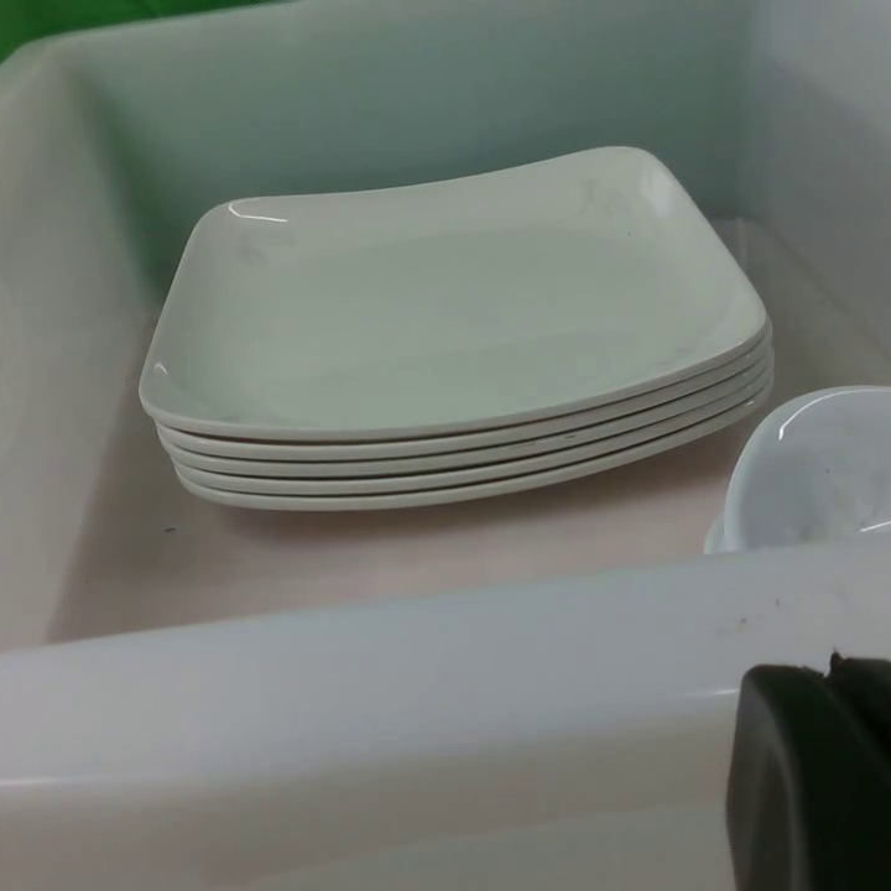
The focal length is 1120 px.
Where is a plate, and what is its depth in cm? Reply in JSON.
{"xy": [500, 298], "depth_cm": 49.0}
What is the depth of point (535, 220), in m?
0.543
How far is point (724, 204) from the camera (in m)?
0.600
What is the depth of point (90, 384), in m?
0.473
